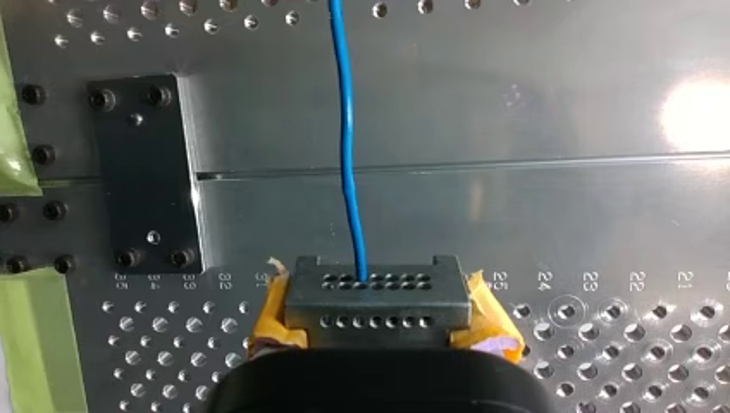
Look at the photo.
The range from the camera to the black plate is 10.3 inches.
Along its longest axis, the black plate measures 3.9 inches.
